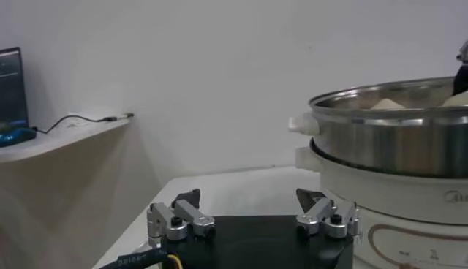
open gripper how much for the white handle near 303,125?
About 46 mm
